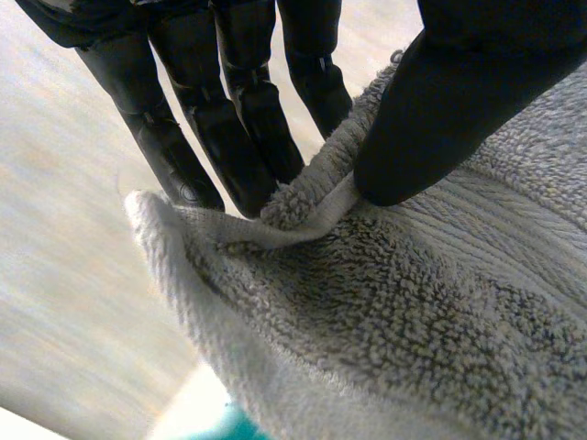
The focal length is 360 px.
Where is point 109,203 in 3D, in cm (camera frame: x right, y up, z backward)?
(-28.6, 3.1, -55.5)

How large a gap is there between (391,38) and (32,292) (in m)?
0.760

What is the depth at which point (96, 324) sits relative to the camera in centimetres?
56.4

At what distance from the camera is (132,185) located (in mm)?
564

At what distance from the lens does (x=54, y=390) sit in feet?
1.809

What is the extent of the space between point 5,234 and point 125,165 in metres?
0.190

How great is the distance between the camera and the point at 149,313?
590mm

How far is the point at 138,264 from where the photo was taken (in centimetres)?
57.9

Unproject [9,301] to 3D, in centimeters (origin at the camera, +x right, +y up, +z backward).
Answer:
(-41.6, -11.4, -52.2)

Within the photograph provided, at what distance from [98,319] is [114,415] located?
0.165 metres

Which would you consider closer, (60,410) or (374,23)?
(60,410)

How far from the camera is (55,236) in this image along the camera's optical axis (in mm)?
534

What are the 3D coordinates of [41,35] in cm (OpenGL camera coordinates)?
(-36.0, 26.8, -51.0)

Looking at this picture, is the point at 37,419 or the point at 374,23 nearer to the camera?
the point at 37,419

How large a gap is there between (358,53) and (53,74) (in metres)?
0.507

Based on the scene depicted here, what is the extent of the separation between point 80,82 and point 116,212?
0.653ft

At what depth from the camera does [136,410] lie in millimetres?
595

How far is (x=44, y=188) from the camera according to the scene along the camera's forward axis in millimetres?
524

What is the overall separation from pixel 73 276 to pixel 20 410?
0.214m

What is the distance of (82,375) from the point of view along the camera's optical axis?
563 millimetres
